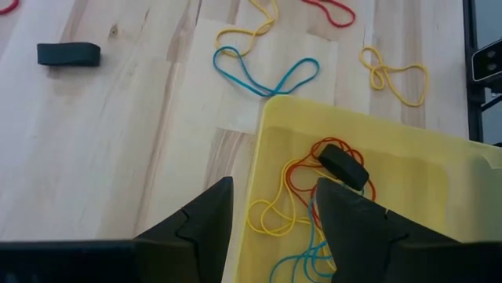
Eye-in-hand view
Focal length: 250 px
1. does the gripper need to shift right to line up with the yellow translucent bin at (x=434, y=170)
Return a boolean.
True
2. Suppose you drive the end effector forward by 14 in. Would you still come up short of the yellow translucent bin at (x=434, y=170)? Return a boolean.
False
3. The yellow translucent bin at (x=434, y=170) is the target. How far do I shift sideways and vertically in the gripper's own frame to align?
Right 8.3 in and down 3.1 in
